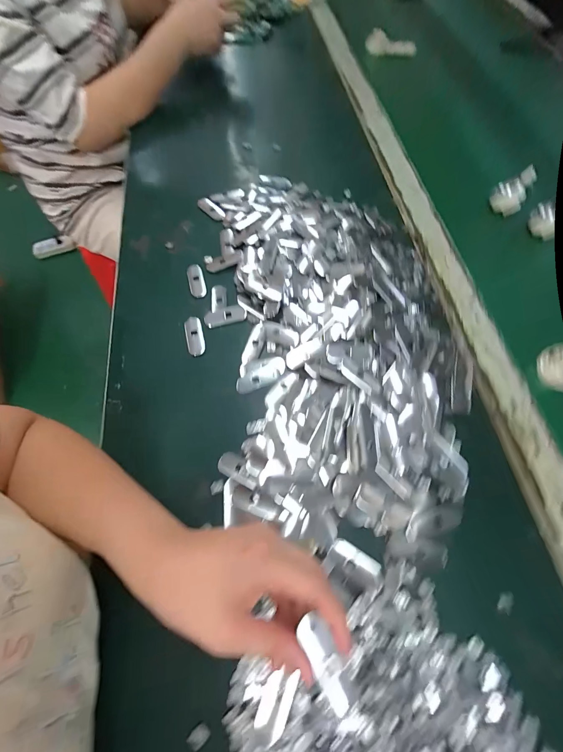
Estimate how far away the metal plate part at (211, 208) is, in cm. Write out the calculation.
Opposite edges: (198, 200), (224, 219)
Real size ≈ 4.8 cm
Size in pixels = sqrt((224 - 198)^2 + (219 - 200)^2) = 32 px
Focal length ≈ 320 px
Distance = focal length * real size / size in pixels = 320 * 4.8 / 32 = 48.0 cm
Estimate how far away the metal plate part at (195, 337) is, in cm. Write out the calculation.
Opposite edges: (190, 317), (198, 356)
Real size ≈ 4.8 cm
Size in pixels = sqrt((198 - 190)^2 + (356 - 317)^2) = 40 px
Distance = focal length * real size / size in pixels = 320 * 4.8 / 40 = 38.4 cm
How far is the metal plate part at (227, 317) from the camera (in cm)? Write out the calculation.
Opposite edges: (204, 321), (244, 311)
Real size ≈ 5.2 cm
Size in pixels = sqrt((244 - 204)^2 + (321 - 311)^2) = 41 px
Distance = focal length * real size / size in pixels = 320 * 5.2 / 41 = 40.6 cm
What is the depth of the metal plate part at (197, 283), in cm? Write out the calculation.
Opposite edges: (192, 264), (200, 298)
Real size ≈ 4.5 cm
Size in pixels = sqrt((200 - 192)^2 + (298 - 264)^2) = 35 px
Distance = focal length * real size / size in pixels = 320 * 4.5 / 35 = 41.1 cm
